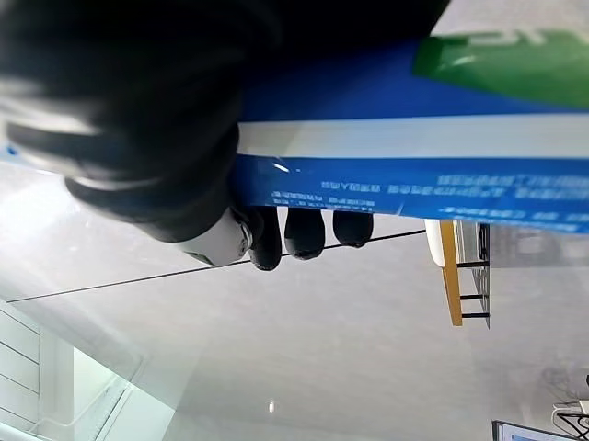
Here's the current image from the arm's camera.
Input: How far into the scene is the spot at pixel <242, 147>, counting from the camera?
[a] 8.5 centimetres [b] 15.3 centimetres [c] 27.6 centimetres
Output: a
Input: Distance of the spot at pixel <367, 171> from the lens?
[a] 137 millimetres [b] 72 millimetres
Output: b
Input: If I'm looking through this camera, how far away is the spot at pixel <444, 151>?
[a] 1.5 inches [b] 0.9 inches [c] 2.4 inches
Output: c
